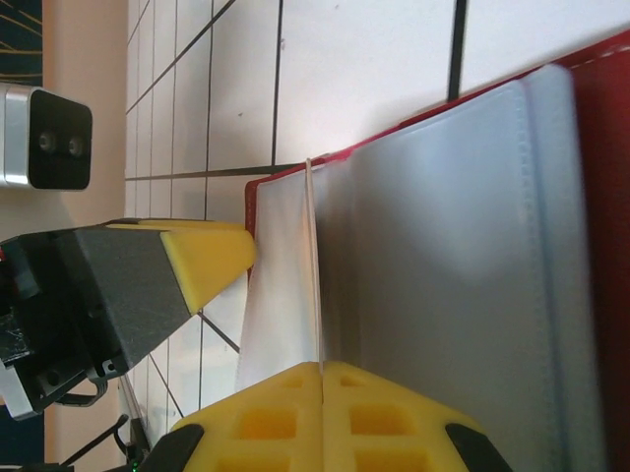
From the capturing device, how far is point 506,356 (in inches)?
3.24

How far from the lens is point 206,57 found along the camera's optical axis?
0.869 feet

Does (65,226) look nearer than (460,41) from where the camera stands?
No

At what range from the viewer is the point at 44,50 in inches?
22.78

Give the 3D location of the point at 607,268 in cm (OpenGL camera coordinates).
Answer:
(5.2, -0.5, -6.9)

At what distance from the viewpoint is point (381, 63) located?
0.121 m

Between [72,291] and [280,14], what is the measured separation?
15.0 centimetres

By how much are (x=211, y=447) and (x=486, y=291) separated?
0.208 ft

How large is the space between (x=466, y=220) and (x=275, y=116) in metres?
0.118

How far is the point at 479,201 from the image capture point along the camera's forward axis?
0.086 meters

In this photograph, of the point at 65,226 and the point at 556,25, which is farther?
the point at 65,226

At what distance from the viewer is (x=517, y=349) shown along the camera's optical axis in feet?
0.264

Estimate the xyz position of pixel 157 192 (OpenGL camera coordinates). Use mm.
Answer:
(-162, 50, -401)

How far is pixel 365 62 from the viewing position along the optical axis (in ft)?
0.416

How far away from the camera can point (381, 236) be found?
0.113m

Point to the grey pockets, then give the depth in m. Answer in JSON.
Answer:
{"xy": [463, 247], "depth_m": 0.090}

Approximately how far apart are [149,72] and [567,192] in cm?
47.0
